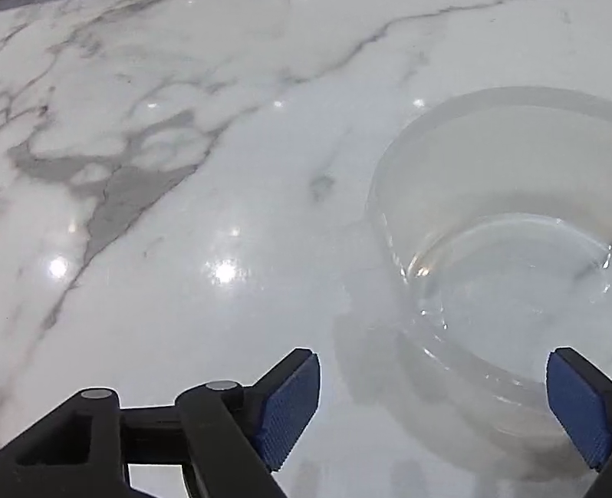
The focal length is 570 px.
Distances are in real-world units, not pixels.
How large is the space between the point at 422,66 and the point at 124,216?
0.760 ft

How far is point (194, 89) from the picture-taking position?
40.1 cm

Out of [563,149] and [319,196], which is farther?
[319,196]

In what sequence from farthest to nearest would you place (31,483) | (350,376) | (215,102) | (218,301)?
(215,102) → (218,301) → (350,376) → (31,483)

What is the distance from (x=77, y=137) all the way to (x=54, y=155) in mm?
21

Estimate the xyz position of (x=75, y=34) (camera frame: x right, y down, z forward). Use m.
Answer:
(-0.224, -0.192, 0.480)

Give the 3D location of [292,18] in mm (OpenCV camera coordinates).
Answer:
(-17, -190, 452)

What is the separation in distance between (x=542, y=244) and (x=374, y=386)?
12.1 cm

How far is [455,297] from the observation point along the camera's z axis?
10.87 inches

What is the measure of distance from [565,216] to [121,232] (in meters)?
0.254

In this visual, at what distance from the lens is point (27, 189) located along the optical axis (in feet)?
1.176

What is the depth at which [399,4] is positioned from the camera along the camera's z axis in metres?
0.453

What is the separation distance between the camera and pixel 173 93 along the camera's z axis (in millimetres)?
401

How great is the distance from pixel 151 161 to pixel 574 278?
0.264 meters

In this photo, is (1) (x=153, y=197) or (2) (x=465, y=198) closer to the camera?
(2) (x=465, y=198)

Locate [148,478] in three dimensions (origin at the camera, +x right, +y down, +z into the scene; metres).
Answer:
(-0.073, 0.098, 0.231)

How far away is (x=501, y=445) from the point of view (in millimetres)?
228

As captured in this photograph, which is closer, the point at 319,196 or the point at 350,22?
the point at 319,196

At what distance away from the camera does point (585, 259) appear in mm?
280

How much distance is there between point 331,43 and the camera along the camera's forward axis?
422mm

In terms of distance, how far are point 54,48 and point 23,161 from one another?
0.152 m

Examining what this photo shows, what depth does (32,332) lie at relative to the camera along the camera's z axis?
0.290 meters

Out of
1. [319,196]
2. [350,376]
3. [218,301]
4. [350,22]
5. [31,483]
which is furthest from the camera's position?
[350,22]
